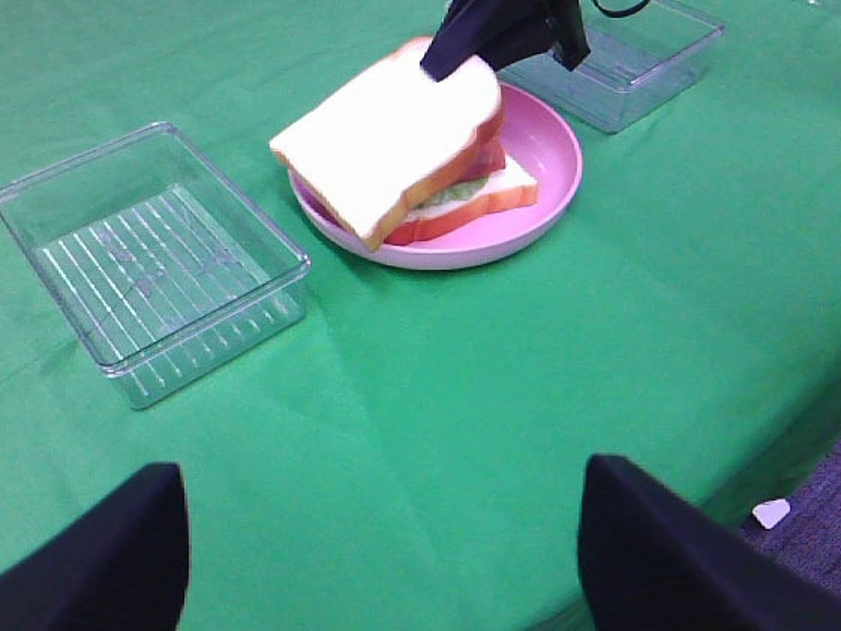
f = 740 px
**Question:** Along the hand's own axes, what displacement gets it to the bread slice at (395, 135)?
**Answer:** 1.4 cm to the right, 1.3 cm up, 38.0 cm forward

